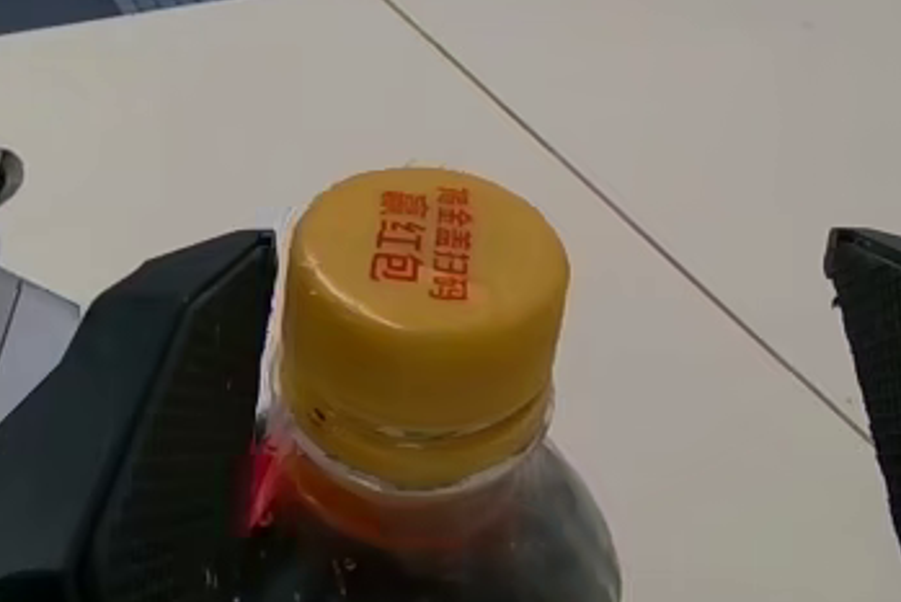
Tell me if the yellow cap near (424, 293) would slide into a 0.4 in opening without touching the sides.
No.
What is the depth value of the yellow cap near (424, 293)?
9 cm.
